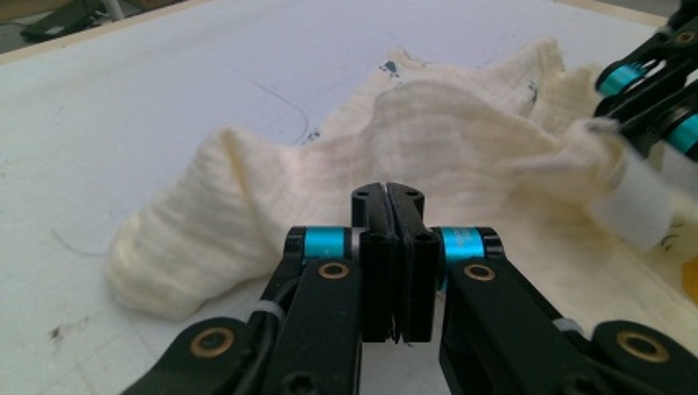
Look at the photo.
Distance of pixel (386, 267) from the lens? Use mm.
~79 millimetres.
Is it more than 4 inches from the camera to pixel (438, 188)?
Yes.
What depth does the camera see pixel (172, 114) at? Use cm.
~22.7 centimetres.
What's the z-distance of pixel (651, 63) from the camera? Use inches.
~5.7 inches.
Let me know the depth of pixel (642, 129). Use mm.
~132 millimetres.
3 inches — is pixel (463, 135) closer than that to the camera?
No.
